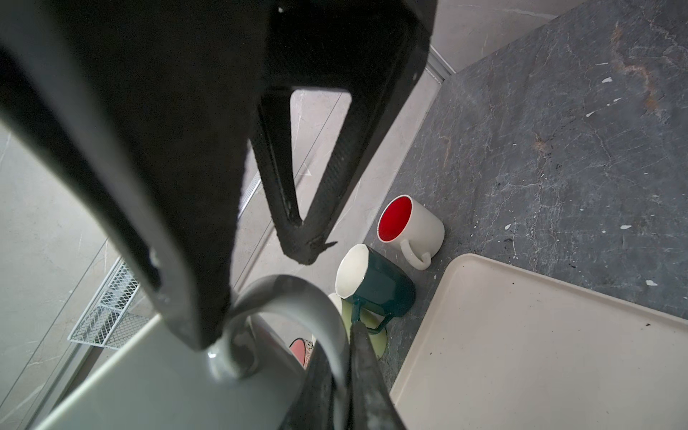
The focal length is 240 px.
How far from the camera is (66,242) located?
44.6 centimetres

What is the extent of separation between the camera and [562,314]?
0.228 meters

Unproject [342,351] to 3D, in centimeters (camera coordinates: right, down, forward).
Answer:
(0.0, 3.8, 6.6)

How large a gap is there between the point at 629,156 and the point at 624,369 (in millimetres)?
192

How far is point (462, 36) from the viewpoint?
1.987ft

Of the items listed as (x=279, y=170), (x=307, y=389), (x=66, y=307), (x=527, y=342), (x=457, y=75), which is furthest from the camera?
(x=457, y=75)

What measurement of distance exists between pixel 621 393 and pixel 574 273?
0.302ft

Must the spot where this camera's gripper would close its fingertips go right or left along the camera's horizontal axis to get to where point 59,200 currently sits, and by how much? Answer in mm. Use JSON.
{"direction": "left", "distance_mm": 520}

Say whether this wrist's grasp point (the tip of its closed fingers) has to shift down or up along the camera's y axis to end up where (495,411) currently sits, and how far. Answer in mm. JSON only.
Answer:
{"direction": "down", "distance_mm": 139}

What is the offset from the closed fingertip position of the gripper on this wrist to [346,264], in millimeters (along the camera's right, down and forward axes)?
(5, 46, 314)

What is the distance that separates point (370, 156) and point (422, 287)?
36.4 cm

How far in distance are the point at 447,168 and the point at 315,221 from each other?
457 mm

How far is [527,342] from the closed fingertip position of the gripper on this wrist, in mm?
247

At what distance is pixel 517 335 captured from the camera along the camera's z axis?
0.250 metres

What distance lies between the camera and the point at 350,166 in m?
0.075

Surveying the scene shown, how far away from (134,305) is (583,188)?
732 mm

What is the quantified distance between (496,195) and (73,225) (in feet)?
2.422

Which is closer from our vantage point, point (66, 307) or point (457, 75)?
point (66, 307)

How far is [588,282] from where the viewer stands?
226 mm

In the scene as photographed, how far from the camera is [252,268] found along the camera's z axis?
0.568 meters

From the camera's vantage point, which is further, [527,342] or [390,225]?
[390,225]

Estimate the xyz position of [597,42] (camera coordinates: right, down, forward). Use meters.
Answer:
(0.355, -0.210, 0.336)

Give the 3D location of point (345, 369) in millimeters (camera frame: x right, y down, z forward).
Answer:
(1, 44, 68)

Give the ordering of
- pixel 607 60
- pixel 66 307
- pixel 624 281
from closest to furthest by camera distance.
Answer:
pixel 624 281
pixel 607 60
pixel 66 307

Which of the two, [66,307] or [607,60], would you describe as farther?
[66,307]

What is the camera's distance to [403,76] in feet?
0.216

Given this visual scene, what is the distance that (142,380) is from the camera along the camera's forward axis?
6.8cm
